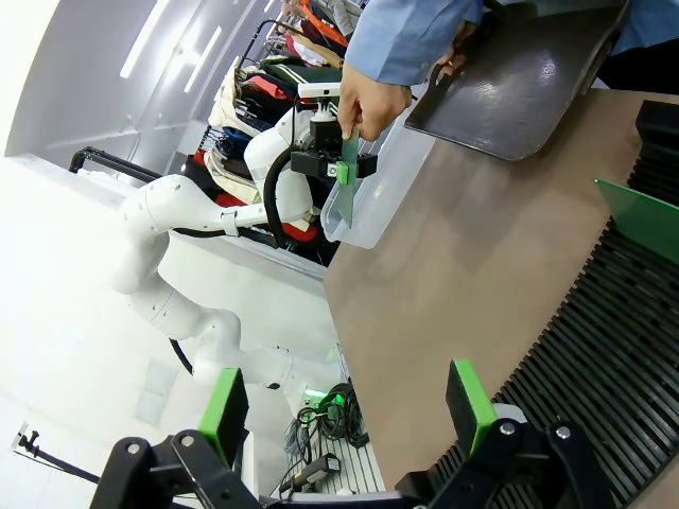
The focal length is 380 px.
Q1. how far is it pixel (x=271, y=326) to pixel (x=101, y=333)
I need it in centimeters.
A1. 106.2 cm

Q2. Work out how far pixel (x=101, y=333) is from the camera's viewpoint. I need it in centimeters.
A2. 196.9 cm

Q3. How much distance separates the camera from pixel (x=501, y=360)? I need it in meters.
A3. 0.384 m

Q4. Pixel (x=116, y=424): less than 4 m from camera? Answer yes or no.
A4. yes

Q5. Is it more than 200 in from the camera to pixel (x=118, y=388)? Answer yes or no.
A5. no

